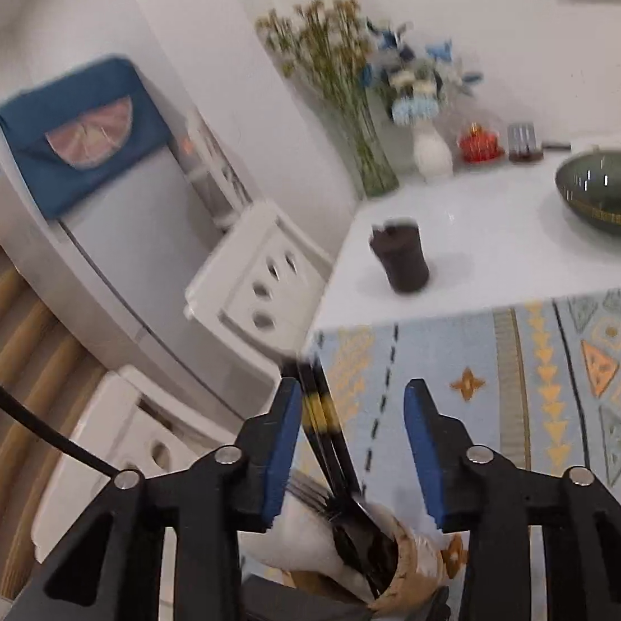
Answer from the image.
**Suppose the picture is shown in a mirror. Does the wide dark bowl at (620, 191) then appear on the right?**
No.

**If the photo were mistakenly rotated 180 degrees and then flipped top-to-bottom, which side of centre would the wide dark bowl at (620, 191) be on, left or right?**
Left.

